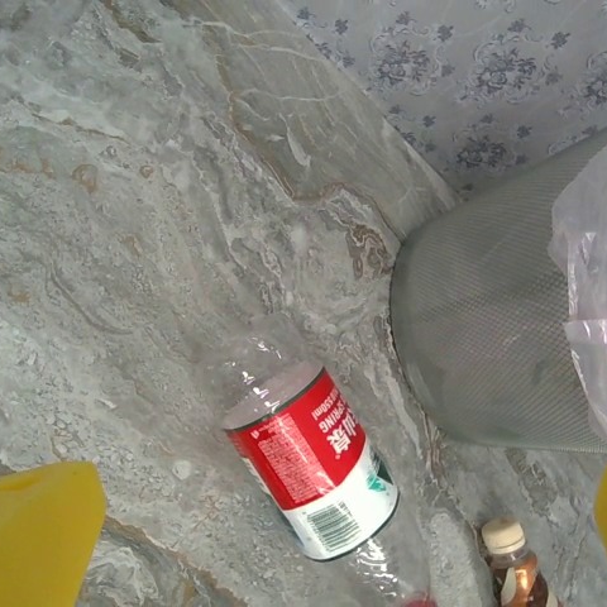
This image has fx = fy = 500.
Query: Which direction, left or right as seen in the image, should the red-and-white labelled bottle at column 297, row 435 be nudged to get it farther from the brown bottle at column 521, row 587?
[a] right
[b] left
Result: b
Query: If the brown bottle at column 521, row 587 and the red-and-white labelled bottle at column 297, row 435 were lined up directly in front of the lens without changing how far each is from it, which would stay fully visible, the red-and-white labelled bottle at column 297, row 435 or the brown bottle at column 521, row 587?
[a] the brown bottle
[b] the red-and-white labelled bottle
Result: b
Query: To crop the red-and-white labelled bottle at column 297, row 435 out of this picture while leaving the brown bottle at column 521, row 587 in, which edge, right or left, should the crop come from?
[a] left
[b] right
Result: a
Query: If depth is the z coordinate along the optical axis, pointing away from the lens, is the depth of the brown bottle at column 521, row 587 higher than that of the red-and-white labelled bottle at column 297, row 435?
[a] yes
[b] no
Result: a
